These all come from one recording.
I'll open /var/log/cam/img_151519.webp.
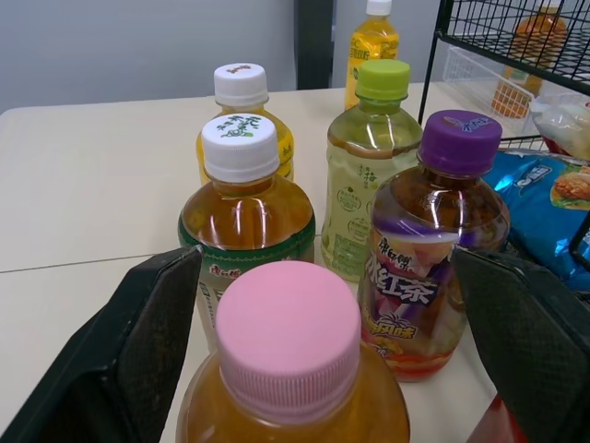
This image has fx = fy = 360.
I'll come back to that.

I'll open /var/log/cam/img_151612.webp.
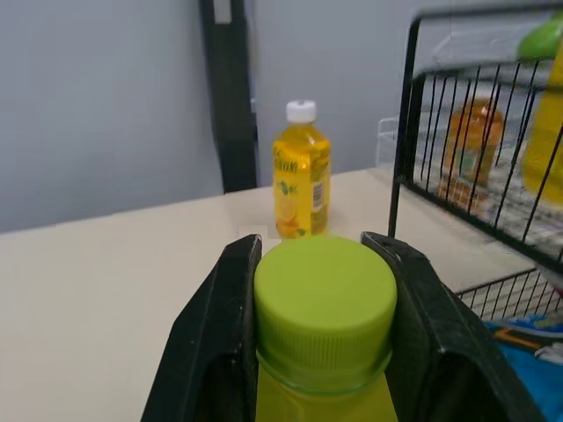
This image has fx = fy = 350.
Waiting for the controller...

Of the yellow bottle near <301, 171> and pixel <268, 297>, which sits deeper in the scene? the yellow bottle near <301, 171>
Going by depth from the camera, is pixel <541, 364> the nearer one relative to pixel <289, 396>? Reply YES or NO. NO
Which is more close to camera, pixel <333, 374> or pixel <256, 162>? pixel <333, 374>
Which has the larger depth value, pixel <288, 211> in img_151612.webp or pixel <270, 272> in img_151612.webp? pixel <288, 211> in img_151612.webp
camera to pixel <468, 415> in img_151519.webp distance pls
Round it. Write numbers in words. eight inches
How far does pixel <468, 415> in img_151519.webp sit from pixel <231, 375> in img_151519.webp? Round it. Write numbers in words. eight inches
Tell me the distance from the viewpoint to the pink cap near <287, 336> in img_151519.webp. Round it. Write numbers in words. three inches
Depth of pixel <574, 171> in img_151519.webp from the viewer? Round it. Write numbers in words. nine inches
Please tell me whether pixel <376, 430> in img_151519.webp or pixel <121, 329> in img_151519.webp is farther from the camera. pixel <376, 430> in img_151519.webp
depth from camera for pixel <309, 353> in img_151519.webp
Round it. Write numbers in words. three inches
